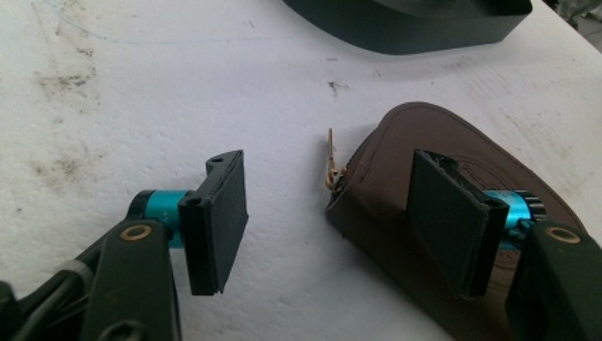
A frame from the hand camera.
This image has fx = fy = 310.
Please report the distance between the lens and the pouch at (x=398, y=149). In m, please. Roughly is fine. Roughly 0.13 meters from the viewpoint.
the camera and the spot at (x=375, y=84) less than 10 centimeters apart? no
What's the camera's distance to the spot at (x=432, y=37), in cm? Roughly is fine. Depth: 22 centimeters.
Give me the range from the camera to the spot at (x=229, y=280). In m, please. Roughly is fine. Approximately 0.10 meters.
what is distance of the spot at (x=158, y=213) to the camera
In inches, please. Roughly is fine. The camera is 3 inches from the spot at (x=158, y=213).
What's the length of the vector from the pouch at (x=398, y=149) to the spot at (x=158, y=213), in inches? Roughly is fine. 4 inches or so.
